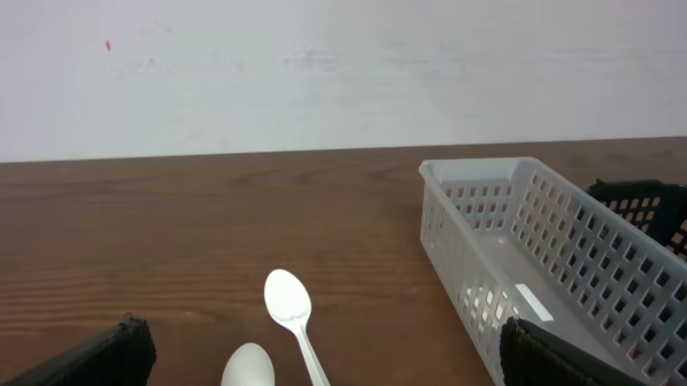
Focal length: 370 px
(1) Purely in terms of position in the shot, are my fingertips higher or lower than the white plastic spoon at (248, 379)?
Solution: higher
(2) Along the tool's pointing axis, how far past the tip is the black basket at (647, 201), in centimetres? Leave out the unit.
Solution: 25.8
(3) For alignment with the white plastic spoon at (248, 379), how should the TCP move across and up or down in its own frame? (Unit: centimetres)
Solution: 5.1 to the left, 15.1 down
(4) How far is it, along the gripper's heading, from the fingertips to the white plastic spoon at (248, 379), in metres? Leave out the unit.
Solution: 0.111
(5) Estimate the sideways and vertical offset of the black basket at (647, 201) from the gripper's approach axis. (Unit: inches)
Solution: 12.6 to the right, 3.2 down
